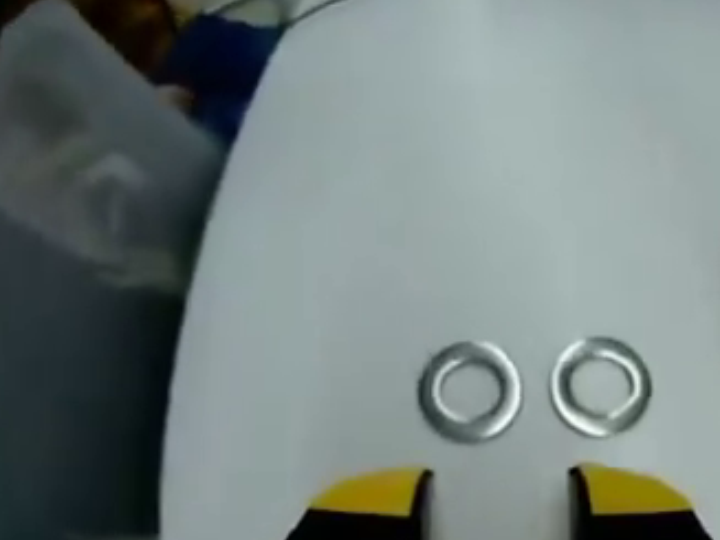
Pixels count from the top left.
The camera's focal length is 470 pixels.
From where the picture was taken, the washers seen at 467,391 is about 15.0 cm away.
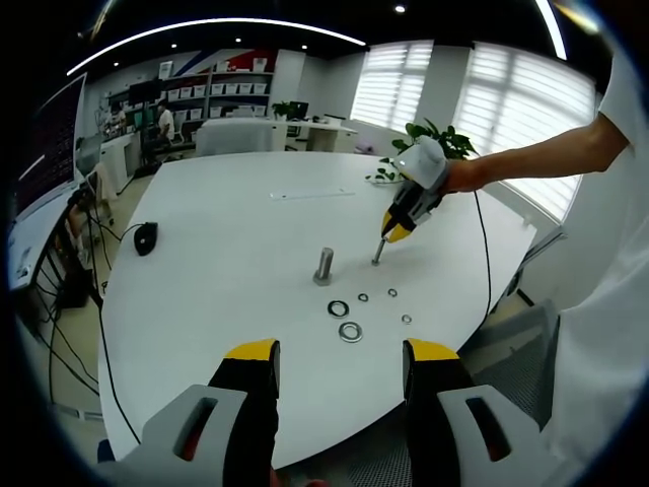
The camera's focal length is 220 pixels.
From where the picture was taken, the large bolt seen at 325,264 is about 34.8 cm away.
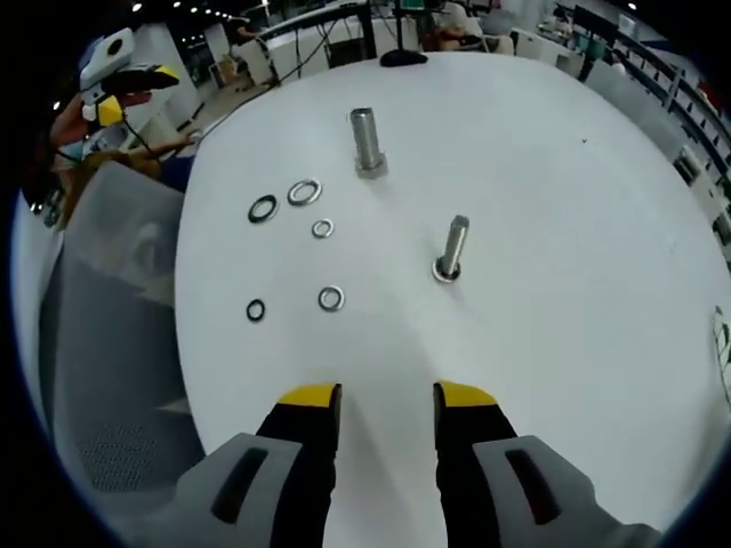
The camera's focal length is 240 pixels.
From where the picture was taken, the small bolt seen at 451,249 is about 13.1 cm away.
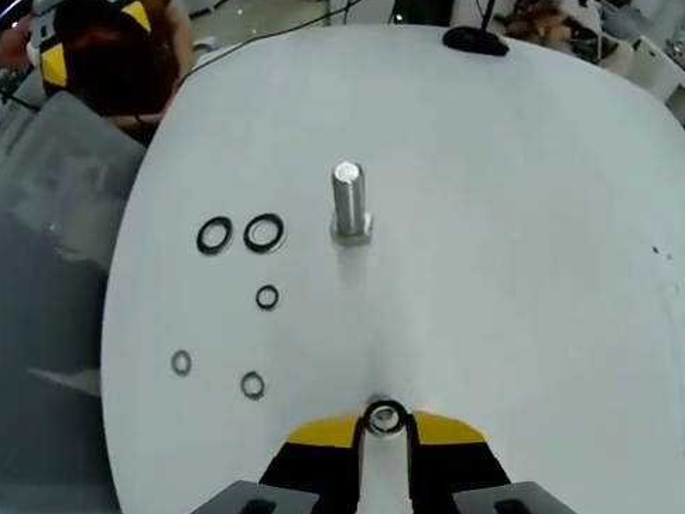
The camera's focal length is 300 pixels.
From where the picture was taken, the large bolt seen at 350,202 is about 18.3 cm away.
